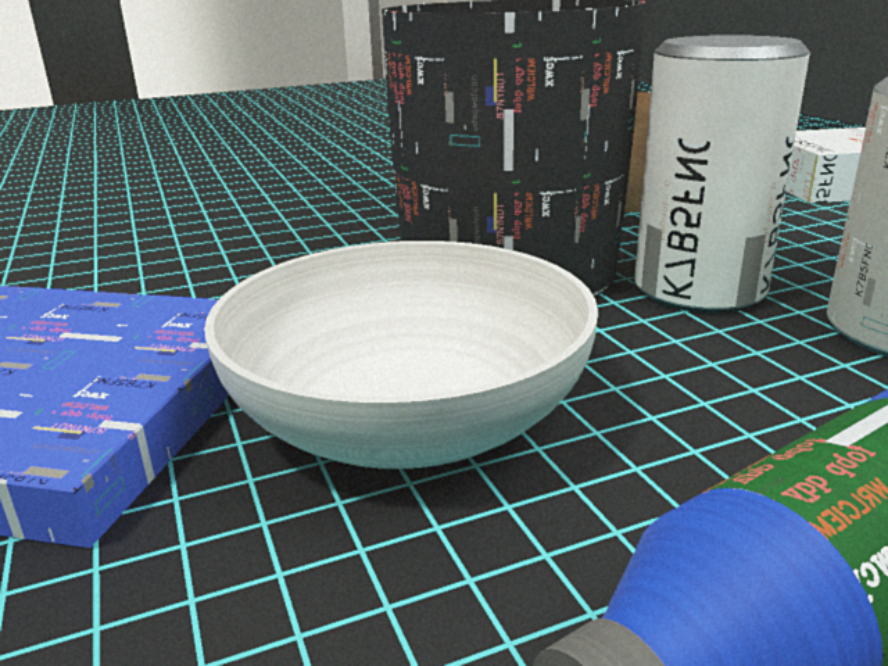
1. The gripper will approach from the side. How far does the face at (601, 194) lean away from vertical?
about 2°
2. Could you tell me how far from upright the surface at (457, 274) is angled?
about 17°
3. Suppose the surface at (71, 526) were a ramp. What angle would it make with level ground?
about 90°
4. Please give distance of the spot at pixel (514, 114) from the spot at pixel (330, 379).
about 14.0 centimetres
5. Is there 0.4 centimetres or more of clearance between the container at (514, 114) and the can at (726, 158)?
yes
